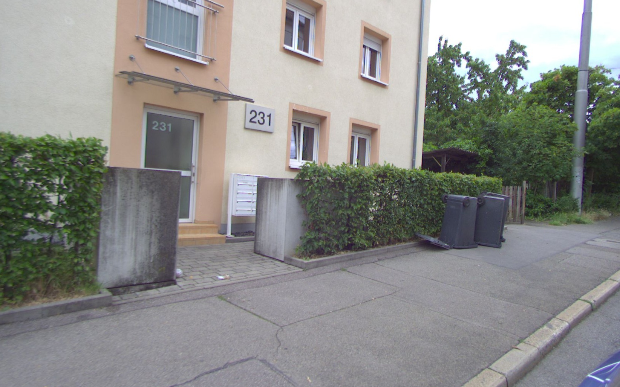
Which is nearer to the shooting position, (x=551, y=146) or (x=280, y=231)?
(x=280, y=231)

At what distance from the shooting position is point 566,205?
552 inches

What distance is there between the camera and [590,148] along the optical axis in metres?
13.7

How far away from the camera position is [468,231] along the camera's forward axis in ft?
24.7

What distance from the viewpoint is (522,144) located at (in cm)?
1428

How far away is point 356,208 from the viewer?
20.3ft

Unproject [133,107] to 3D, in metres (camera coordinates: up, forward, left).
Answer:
(1.43, 6.36, 3.05)

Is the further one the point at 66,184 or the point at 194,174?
the point at 194,174

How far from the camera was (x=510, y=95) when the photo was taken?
718 inches

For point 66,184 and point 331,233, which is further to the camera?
point 331,233

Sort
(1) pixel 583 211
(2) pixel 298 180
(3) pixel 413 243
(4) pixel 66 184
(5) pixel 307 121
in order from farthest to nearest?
(1) pixel 583 211, (5) pixel 307 121, (3) pixel 413 243, (2) pixel 298 180, (4) pixel 66 184

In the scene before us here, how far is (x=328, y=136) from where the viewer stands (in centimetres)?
956

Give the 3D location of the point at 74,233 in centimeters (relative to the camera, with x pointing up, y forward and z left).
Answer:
(-37, 357, 229)

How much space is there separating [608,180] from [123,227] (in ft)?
69.1

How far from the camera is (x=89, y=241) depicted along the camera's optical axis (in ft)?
12.0

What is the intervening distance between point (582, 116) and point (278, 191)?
14.5 meters

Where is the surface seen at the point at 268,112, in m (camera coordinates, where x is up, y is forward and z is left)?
(1.73, 8.24, 0.91)

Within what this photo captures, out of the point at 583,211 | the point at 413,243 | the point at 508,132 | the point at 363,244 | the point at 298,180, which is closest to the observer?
the point at 298,180

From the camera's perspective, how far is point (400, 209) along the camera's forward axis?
696 centimetres

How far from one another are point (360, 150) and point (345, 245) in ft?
17.4

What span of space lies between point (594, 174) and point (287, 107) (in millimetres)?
16137

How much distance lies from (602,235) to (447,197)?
5145mm

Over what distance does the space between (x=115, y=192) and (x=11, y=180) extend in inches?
35.4
